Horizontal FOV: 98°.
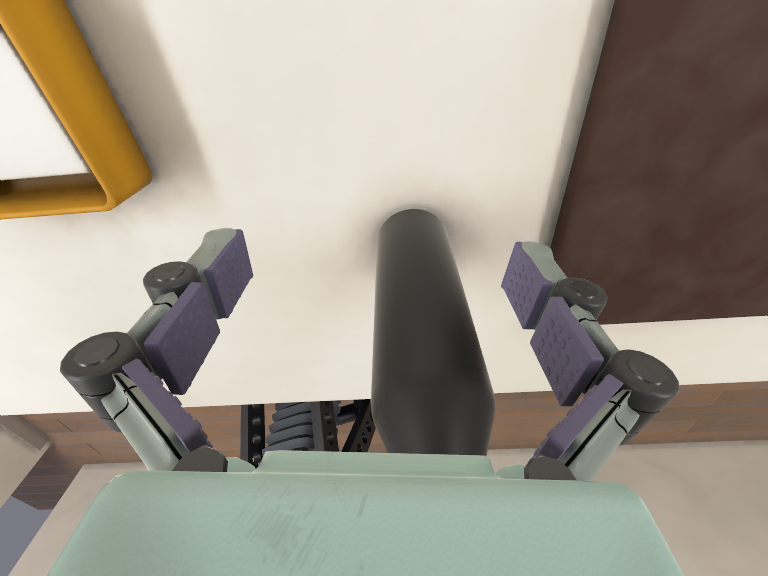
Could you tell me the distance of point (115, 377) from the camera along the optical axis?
0.076 metres

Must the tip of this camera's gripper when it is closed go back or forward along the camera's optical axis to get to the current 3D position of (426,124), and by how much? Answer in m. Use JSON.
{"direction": "forward", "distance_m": 0.118}

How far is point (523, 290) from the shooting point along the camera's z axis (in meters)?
0.126

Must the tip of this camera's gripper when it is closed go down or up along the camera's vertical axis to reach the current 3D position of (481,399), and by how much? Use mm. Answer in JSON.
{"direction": "down", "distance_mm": 65}

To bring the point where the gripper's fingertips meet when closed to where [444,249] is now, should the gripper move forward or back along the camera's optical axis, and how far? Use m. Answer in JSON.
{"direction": "forward", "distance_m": 0.115}

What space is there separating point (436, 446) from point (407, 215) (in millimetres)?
193

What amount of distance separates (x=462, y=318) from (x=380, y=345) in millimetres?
50

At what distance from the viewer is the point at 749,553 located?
1.625 meters

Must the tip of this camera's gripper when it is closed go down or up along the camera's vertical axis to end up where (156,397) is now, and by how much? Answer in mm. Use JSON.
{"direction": "down", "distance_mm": 36}

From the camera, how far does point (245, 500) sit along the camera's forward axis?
45mm

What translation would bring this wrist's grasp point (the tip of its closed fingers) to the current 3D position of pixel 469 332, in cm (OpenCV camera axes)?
(5.0, 3.8, 5.1)

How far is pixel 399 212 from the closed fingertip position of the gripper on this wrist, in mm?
166

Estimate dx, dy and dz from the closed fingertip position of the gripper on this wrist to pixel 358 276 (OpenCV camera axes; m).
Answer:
(-0.024, 0.001, 0.208)

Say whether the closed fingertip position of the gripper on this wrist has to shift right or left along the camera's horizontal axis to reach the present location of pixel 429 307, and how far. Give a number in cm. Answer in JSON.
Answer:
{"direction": "right", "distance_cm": 2.8}

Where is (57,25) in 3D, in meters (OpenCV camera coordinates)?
(-0.198, -0.159, 0.204)

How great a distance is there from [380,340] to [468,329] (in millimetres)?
51

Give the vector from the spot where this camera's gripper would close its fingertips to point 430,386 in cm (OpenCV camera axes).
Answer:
(2.3, 5.8, 1.5)

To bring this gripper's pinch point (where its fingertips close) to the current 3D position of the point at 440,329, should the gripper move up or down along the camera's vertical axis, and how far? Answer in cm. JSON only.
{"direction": "down", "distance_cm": 3.5}

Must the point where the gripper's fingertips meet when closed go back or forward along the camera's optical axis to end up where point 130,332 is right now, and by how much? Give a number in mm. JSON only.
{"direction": "back", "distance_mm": 52}

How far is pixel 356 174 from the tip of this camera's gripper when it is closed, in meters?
0.166
